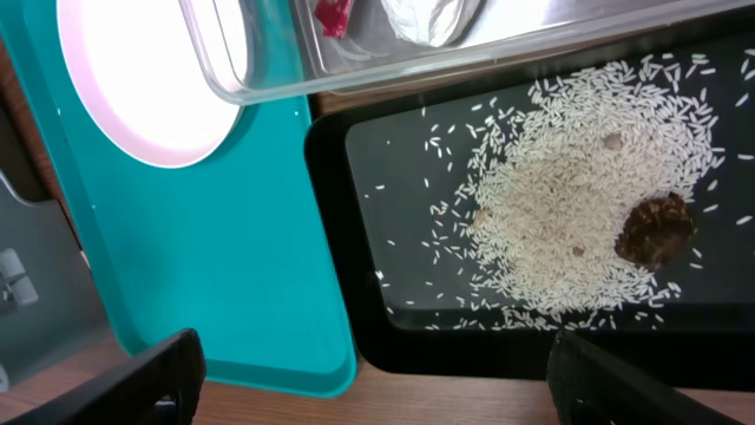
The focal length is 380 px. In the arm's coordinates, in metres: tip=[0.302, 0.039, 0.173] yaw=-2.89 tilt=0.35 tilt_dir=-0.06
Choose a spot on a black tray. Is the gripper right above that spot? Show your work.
Black tray: pixel (696, 353)
Where the gripper would land: (464, 183)
Offset right in the picture ≈ 0.145 m
Offset up in the picture ≈ -0.088 m
Picture right, in the arm's axes = (cos(yaw), sin(yaw)) = (cos(-2.89), sin(-2.89)) = (-0.969, -0.249)
Picture up, in the arm's axes = (-sin(yaw), cos(yaw)) = (0.249, -0.969)
Move = offset right × picture right + offset up × picture up = 0.145 × (-0.969, -0.249) + (-0.088) × (0.249, -0.969) = (-0.162, 0.049) m
Target = tip + move = (0.302, 0.039) + (-0.162, 0.049) = (0.140, 0.088) m
Distance to move = √((-0.162)² + 0.049²) = 0.169 m
Lined up (within 0.02 m)? 0.169 ≥ 0.02, so no
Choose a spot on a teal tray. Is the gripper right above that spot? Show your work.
Teal tray: pixel (203, 234)
Where the gripper would land: (464, 183)
Offset right in the picture ≈ -0.234 m
Offset up in the picture ≈ -0.070 m
Picture right, in the arm's axes = (cos(yaw), sin(yaw)) = (cos(-2.89), sin(-2.89)) = (-0.969, -0.249)
Picture up, in the arm's axes = (-sin(yaw), cos(yaw)) = (0.249, -0.969)
Move = offset right × picture right + offset up × picture up = -0.234 × (-0.969, -0.249) + (-0.070) × (0.249, -0.969) = (0.209, 0.126) m
Target = tip + move = (0.302, 0.039) + (0.209, 0.126) = (0.511, 0.165) m
Distance to move = √(0.209² + 0.126²) = 0.244 m
Lined up (within 0.02 m)? 0.244 ≥ 0.02, so no
